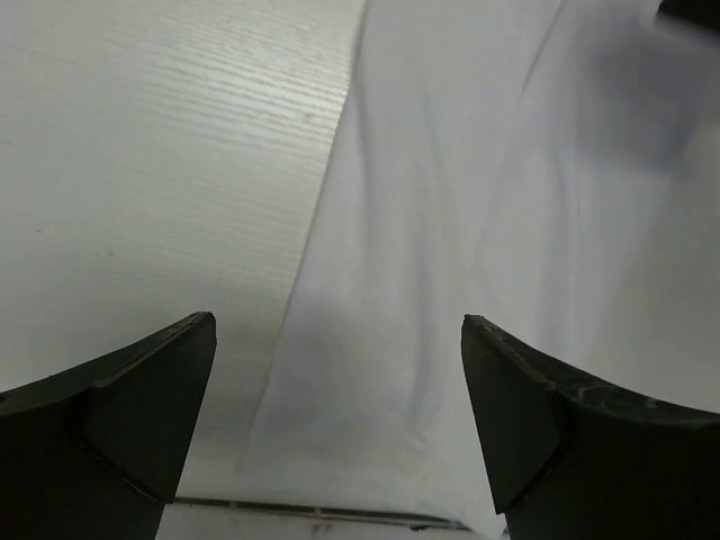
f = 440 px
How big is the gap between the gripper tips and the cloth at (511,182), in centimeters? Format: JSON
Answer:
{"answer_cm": 16.8}
